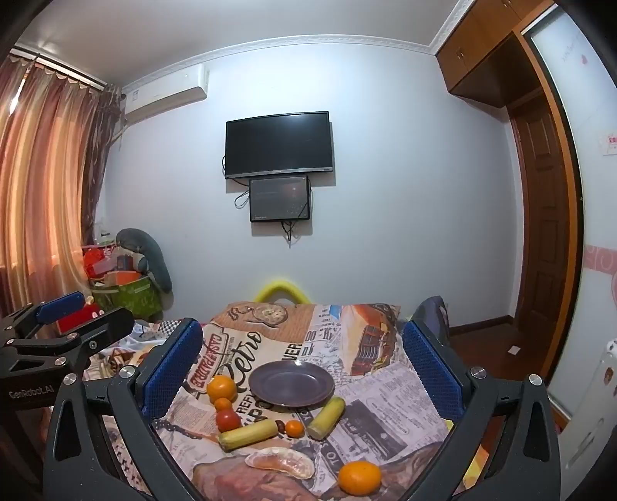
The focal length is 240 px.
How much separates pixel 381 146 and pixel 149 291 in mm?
1971

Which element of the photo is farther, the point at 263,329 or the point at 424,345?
the point at 263,329

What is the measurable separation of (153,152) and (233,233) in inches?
40.29

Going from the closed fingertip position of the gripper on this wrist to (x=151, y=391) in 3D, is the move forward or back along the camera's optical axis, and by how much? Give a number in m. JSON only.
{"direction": "back", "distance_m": 0.065}

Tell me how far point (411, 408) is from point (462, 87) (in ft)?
6.864

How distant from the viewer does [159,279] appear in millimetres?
1550

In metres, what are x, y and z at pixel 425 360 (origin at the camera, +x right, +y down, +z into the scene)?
(0.056, 0.048, 0.090)

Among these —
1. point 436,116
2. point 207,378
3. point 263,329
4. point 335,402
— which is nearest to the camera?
point 335,402

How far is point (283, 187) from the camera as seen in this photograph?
4.801 ft

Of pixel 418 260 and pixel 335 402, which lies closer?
pixel 335 402

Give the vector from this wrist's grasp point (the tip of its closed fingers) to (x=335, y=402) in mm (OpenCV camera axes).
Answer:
(65, 250, 269)

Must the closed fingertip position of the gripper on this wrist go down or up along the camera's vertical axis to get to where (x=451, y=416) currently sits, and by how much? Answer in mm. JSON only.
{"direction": "down", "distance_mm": 25}

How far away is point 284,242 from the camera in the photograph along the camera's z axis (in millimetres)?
1586

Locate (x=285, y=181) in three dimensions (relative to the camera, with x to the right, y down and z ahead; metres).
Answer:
(-0.099, -0.466, 1.458)

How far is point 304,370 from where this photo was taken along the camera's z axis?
542 mm

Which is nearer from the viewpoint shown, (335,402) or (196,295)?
(335,402)

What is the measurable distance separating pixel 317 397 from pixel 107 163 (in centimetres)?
251.0

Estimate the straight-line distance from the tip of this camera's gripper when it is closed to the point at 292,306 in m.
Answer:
0.811

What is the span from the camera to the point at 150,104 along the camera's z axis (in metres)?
1.386

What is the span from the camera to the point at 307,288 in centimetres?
161.5

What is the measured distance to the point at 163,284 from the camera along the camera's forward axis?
1575 millimetres

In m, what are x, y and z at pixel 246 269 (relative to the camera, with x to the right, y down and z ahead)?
(-0.378, 0.097, 1.624)

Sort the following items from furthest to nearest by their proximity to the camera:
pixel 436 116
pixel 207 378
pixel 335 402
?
pixel 436 116, pixel 207 378, pixel 335 402

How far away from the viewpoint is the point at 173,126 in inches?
59.90

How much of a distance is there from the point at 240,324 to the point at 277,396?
361mm

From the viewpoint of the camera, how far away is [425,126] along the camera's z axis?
1.403m

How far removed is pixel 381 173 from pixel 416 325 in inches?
61.74
